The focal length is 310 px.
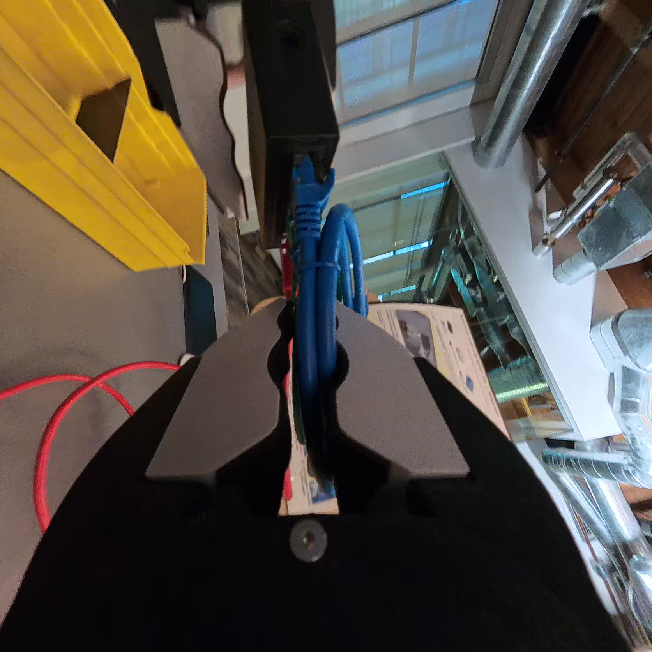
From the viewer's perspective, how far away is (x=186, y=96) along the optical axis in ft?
0.486

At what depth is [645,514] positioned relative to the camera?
117.04 inches

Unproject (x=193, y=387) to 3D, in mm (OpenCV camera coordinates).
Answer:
(-36, 16, 83)

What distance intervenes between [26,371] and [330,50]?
335 millimetres

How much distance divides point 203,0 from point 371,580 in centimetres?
21.7

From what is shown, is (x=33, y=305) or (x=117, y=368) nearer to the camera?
(x=33, y=305)

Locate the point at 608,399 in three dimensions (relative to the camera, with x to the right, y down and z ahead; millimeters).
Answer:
(2104, 547, 2469)

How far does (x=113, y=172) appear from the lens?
28.7 centimetres

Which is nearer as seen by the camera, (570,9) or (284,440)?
(284,440)

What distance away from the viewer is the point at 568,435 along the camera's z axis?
8.367 ft

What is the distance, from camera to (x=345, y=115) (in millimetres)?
3152

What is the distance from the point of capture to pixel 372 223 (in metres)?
4.952

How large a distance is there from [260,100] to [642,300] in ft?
11.868

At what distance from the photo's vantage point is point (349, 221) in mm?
125

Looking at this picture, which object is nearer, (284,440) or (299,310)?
(284,440)

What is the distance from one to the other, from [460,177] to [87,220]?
11.809 ft

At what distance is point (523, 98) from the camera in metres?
2.524
